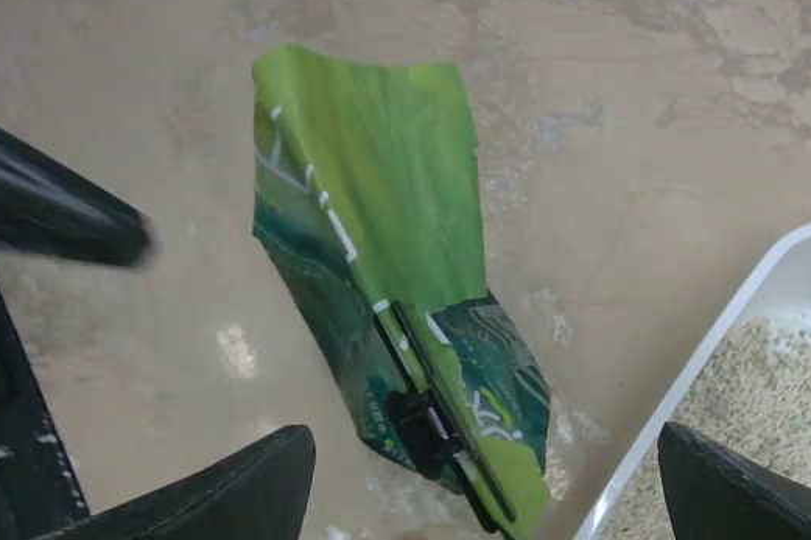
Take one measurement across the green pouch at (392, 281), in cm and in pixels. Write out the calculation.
Physical span ≈ 19.3 cm
Endpoints: (331, 60), (451, 489)
Span in the image = √((451 - 331)² + (489 - 60)²) = 445 px
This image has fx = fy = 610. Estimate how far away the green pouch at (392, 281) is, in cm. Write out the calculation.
Depth = focal length · physical span / span in the image = 610 · 19.3 / 445 = 26.5 cm
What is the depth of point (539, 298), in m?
0.445
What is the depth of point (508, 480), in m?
0.251
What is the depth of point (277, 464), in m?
0.125
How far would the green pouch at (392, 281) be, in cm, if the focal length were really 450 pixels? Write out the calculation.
Depth = focal length · physical span / span in the image = 450 · 19.3 / 445 = 19.5 cm
